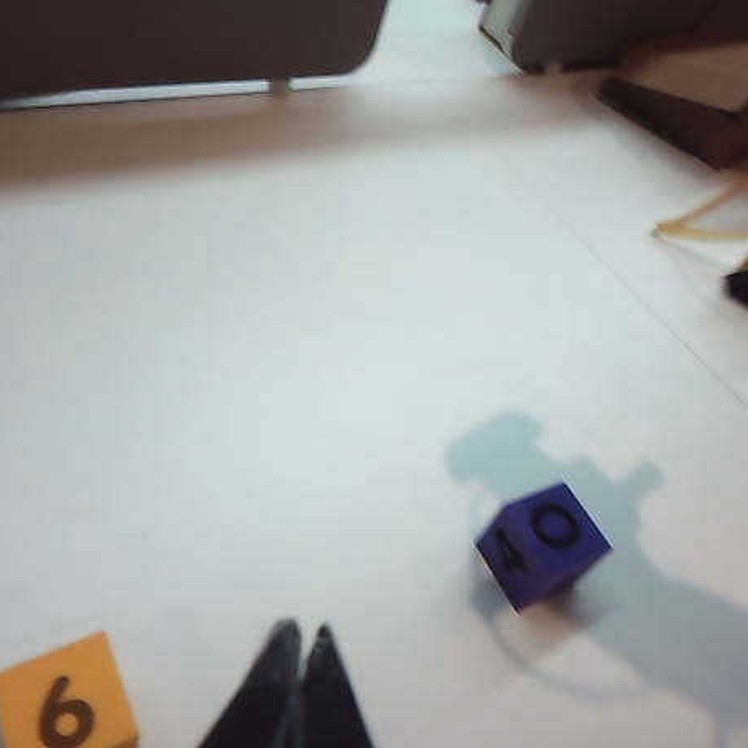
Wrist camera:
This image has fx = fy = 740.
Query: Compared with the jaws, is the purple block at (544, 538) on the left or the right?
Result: Right
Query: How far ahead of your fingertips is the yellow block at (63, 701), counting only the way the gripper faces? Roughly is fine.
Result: 14 cm
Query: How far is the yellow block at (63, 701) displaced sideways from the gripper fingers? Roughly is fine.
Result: Left 13 cm
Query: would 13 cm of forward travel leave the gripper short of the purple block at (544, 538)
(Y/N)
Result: Y
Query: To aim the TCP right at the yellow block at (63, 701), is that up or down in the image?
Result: Down
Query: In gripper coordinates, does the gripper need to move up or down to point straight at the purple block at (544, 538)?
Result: Down
